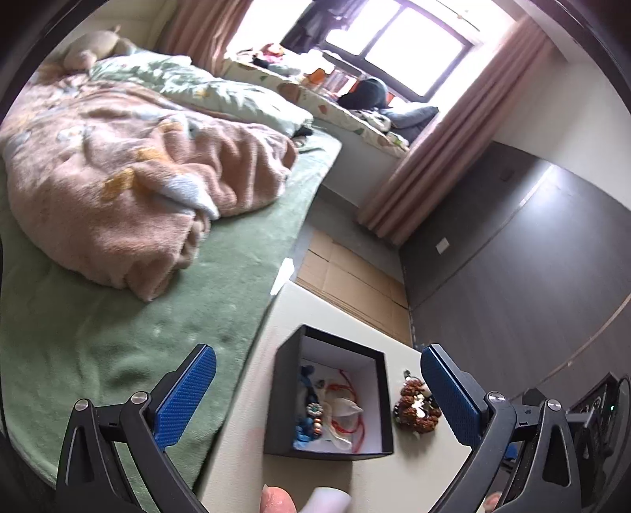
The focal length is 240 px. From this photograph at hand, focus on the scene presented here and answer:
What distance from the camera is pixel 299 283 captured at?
101.2cm

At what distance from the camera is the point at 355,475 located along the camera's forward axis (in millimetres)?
185

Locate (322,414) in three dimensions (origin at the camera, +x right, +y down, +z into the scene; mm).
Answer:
(5, 135, 208)

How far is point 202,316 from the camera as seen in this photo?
0.734 feet

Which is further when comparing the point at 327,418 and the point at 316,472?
the point at 327,418

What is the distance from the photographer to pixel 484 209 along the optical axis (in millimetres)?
1074

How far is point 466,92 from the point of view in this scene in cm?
93.3

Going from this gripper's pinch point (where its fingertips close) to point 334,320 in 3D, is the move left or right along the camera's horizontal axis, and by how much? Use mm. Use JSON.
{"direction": "right", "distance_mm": 24}

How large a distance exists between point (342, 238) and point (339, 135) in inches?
27.92

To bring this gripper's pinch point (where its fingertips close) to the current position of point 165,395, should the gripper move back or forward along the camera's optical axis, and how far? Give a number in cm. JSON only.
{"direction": "back", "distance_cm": 6.6}

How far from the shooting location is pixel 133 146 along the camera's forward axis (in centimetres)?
19.2

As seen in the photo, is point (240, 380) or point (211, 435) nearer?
point (211, 435)

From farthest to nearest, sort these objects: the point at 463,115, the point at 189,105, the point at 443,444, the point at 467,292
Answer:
the point at 463,115 > the point at 467,292 > the point at 189,105 > the point at 443,444

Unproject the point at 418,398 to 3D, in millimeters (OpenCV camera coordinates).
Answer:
(137, 169, 280)

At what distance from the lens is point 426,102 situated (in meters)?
1.822

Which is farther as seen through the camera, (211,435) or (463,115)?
(463,115)

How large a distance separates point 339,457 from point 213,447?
4.17 inches

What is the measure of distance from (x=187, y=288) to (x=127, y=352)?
3.86 inches

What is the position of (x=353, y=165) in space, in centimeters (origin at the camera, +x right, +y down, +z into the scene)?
(25.1, -74.8, 154.8)

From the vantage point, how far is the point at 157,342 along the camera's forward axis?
178 mm

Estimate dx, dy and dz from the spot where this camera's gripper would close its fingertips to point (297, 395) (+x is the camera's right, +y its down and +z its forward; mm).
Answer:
(-14, 53, 30)

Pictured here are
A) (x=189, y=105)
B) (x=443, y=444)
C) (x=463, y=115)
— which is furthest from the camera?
(x=463, y=115)

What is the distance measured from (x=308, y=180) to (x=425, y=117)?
4.852 feet

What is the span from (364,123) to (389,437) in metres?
1.677

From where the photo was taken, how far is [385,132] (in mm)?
1460

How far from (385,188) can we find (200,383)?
156.8 cm

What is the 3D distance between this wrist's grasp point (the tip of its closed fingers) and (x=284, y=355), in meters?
0.103
